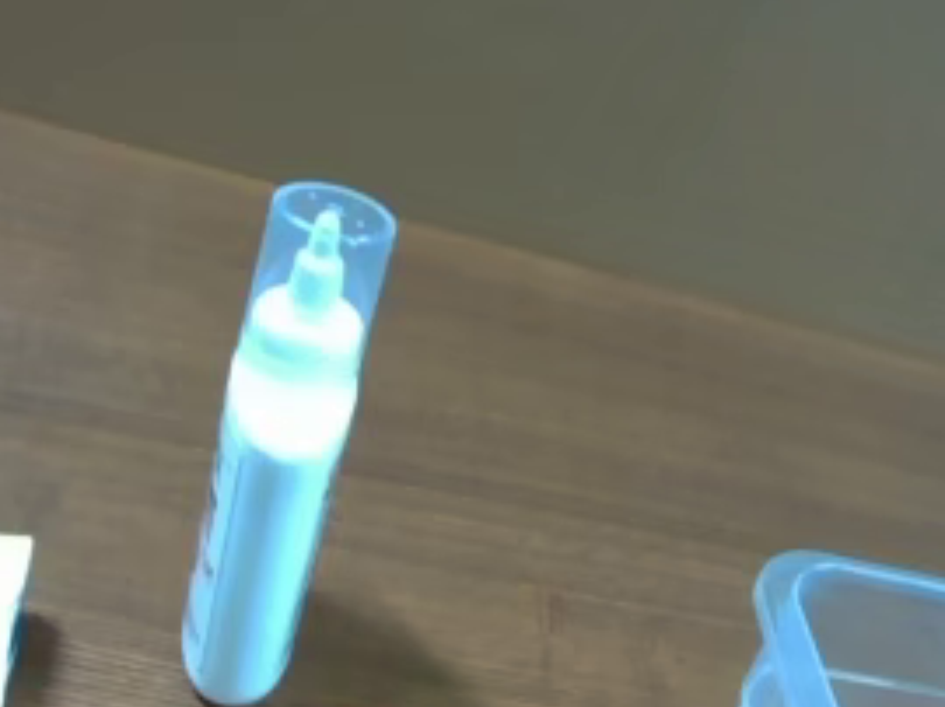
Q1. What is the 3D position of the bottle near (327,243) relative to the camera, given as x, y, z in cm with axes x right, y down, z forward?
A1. [-4.4, -2.9, 25.6]

